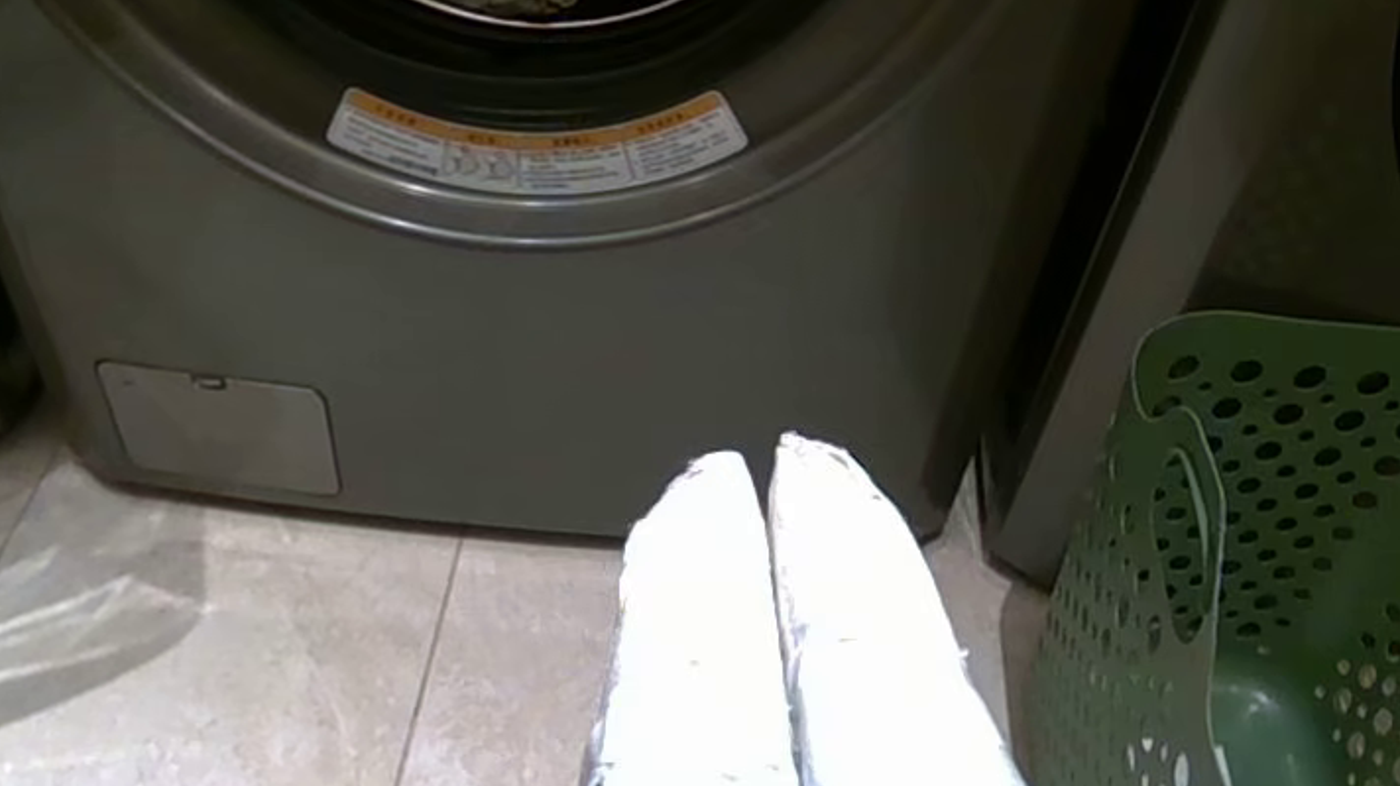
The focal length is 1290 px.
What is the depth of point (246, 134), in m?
0.724
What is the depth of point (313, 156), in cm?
73.3
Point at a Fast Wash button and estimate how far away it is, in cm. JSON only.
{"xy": [604, 158], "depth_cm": 71.7}
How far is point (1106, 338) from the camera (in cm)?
79.0
